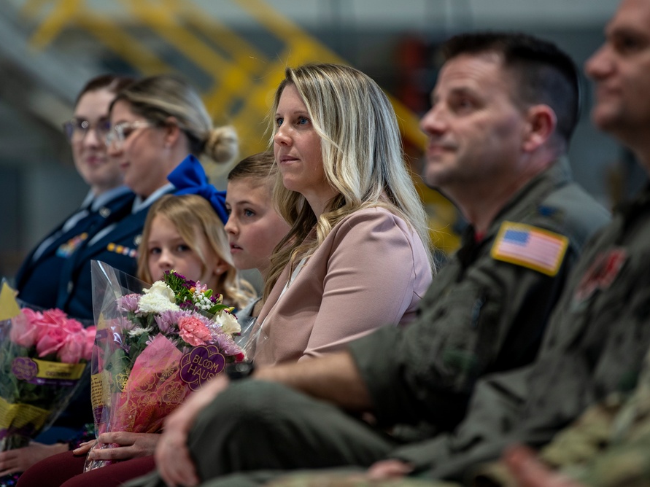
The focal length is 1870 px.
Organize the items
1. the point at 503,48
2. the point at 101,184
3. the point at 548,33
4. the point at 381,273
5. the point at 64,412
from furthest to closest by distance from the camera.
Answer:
1. the point at 548,33
2. the point at 101,184
3. the point at 64,412
4. the point at 381,273
5. the point at 503,48

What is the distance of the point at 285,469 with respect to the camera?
3040 mm

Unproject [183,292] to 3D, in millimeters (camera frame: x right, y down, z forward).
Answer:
(-347, 121, 4588)

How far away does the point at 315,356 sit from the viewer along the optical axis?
4203 millimetres

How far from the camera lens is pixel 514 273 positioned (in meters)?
3.19

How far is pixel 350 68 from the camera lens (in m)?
5.02

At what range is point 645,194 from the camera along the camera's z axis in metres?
2.96

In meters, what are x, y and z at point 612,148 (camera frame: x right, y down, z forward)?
(2.62, -0.87, 17.03)

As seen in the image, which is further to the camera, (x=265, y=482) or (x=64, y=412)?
(x=64, y=412)

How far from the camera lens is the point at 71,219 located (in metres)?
7.62

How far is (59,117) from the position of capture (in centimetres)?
1464

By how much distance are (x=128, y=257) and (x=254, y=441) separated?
11.5 ft

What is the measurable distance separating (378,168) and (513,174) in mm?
1492

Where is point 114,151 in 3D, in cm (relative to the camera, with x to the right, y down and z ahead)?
(-77, -34, 684)

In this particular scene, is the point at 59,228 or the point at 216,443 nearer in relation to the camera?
the point at 216,443

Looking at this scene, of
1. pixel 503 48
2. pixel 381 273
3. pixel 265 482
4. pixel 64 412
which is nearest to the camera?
pixel 265 482

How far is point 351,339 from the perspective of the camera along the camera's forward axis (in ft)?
13.9

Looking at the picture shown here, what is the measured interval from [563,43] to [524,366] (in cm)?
1361

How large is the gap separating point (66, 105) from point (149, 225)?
28.1ft

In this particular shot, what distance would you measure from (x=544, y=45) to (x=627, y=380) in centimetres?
96

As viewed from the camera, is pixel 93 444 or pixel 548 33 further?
pixel 548 33

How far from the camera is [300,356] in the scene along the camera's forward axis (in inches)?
178

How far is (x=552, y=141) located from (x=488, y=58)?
0.64 ft
